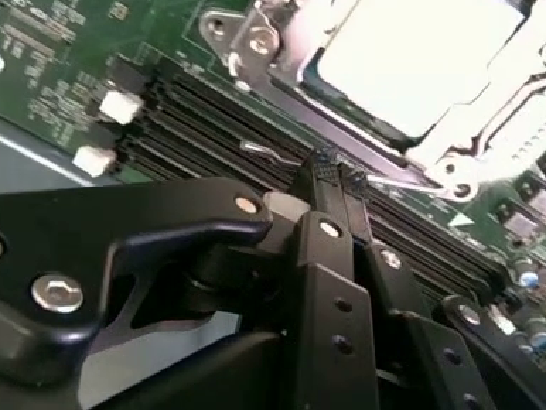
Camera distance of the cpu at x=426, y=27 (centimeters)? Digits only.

15.0

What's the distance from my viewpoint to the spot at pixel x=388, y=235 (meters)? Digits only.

0.193

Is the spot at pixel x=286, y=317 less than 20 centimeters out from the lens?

yep

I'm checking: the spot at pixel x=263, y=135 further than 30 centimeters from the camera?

nope

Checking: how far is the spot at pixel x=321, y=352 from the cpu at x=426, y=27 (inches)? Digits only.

4.1

